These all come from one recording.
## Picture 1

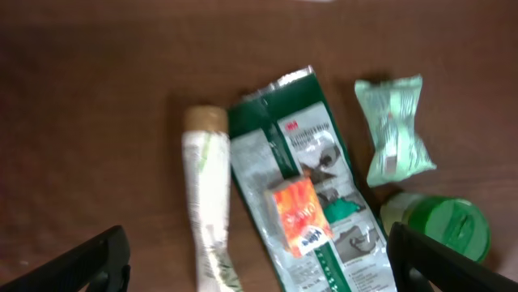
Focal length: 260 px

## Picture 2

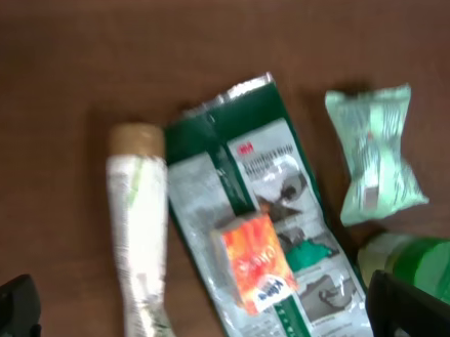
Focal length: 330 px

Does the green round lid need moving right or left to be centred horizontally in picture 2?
left

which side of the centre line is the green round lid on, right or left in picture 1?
right

